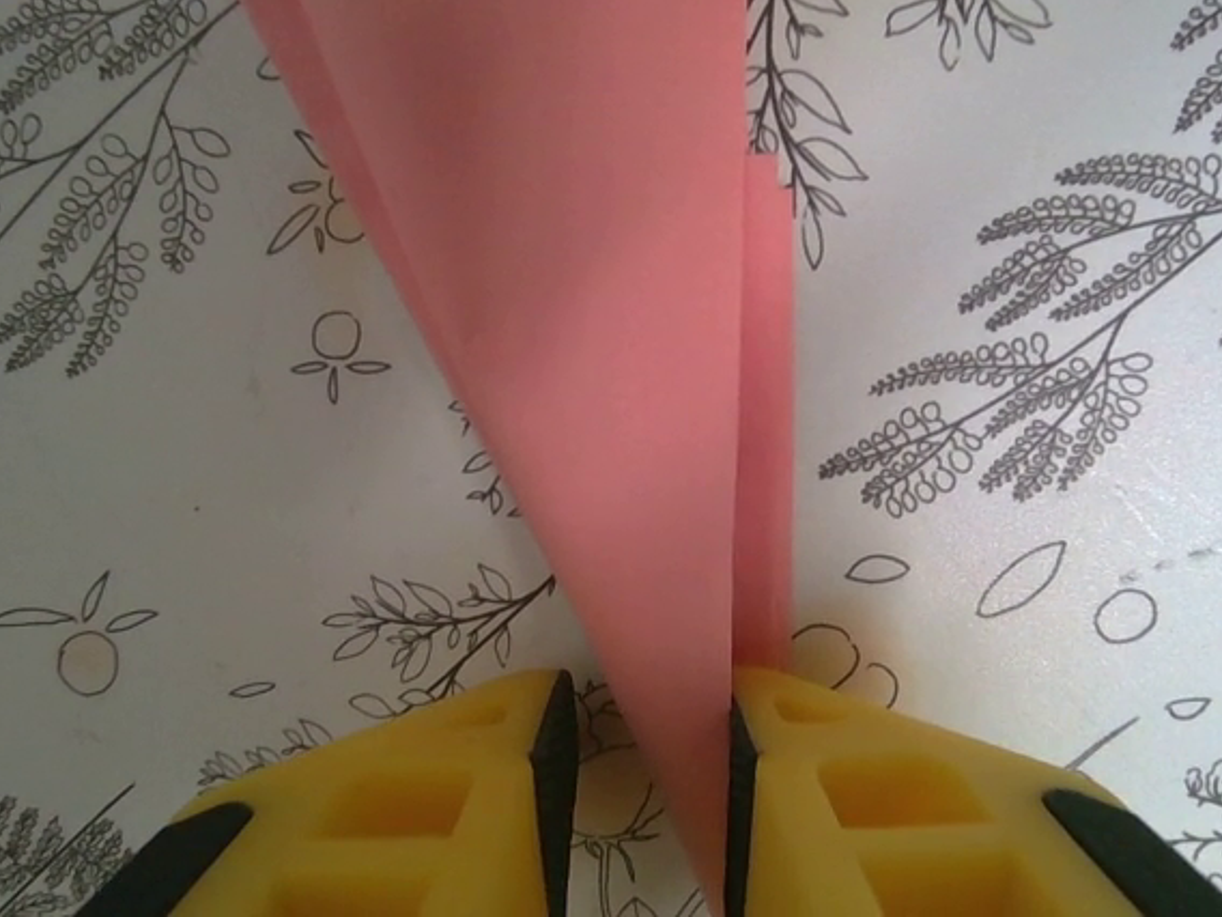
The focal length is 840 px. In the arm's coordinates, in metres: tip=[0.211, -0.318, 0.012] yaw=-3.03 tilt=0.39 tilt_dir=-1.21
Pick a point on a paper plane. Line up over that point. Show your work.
Paper plane: pixel (577, 272)
Where the gripper would land: (643, 708)
Gap right in the image ≈ -0.006 m
Gap up in the image ≈ 0.048 m
Image right, in the arm's axes = (cos(yaw), sin(yaw)) = (cos(-3.03), sin(-3.03)) = (-0.994, -0.111)
Image up, in the arm's axes = (-sin(yaw), cos(yaw)) = (0.111, -0.994)
Move = gap right × image right + gap up × image up = -0.006 × (-0.994, -0.111) + 0.048 × (0.111, -0.994) = (0.011, -0.047) m
Goal = tip + move = (0.211, -0.318) + (0.011, -0.047) = (0.222, -0.365) m
Distance to move = √(0.011² + (-0.047)²) = 0.048 m
Lined up before the move (within 0.02 m)? 0.048 ≥ 0.02, so no
